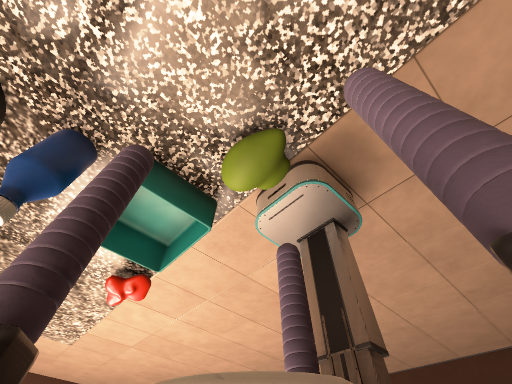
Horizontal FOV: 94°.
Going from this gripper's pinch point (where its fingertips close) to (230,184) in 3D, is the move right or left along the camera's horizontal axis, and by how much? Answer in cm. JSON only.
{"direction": "left", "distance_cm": 3.3}

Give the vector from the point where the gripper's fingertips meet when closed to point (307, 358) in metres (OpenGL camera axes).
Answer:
(0.022, -0.089, 0.027)

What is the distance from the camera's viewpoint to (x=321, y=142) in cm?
131.2

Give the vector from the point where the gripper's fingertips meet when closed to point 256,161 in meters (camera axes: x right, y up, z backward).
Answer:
(-0.002, 0.025, -0.136)

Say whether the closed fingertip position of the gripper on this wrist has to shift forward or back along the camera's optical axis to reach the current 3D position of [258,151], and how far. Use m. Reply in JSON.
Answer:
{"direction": "forward", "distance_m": 0.137}

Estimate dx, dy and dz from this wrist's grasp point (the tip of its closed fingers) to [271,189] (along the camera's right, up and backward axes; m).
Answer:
(0.086, 0.004, -1.229)

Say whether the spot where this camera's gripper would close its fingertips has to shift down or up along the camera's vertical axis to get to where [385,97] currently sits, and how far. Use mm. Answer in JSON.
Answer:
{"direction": "up", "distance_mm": 19}

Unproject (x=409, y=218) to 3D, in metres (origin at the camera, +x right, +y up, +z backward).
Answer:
(1.045, -0.180, -1.631)

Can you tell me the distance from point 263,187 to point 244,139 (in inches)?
2.69

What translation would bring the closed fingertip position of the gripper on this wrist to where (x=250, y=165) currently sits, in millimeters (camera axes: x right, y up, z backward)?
(-9, 20, -136)

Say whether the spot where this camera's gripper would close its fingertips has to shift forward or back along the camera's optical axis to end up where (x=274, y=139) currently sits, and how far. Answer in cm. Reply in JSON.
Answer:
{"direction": "forward", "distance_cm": 14.1}

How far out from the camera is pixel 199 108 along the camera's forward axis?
296 millimetres

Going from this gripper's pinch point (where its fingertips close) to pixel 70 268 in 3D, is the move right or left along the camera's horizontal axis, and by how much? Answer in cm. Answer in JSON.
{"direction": "left", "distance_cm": 5.7}

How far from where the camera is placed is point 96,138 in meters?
0.326

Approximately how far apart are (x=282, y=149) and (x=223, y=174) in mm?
78

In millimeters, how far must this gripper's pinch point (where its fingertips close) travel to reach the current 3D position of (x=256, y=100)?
177

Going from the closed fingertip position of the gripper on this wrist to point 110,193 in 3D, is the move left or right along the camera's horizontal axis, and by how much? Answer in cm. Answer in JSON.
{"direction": "left", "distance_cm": 5.9}

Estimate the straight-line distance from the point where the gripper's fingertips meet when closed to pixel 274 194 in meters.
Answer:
1.170

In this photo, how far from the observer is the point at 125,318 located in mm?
2734

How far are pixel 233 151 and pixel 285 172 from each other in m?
0.079
